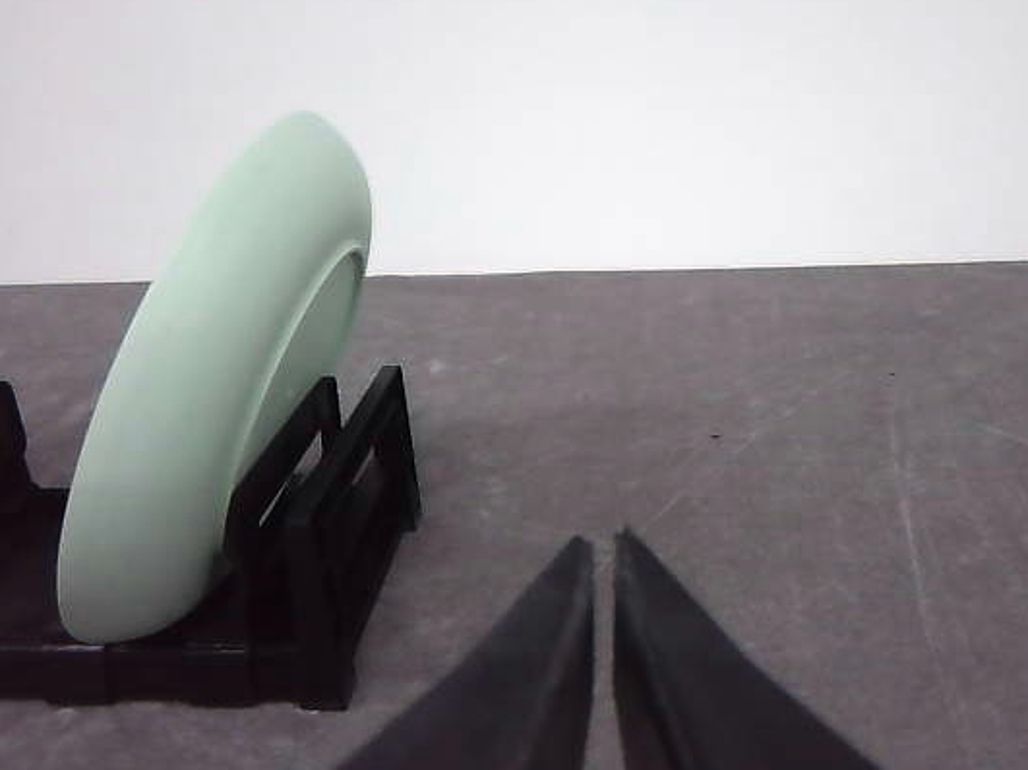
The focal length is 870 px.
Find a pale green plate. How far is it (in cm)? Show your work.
Location: (242, 320)
Endpoints: (70, 629), (346, 145)
Apparent size = √((346 − 70)² + (629 − 145)²) = 557 px
True size ≈ 17.3 cm
Depth = focal length × true size / apparent size = 870 × 17.3 / 557 = 27.0 cm
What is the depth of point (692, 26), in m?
0.664
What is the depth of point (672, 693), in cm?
8.2
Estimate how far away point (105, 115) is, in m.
0.697
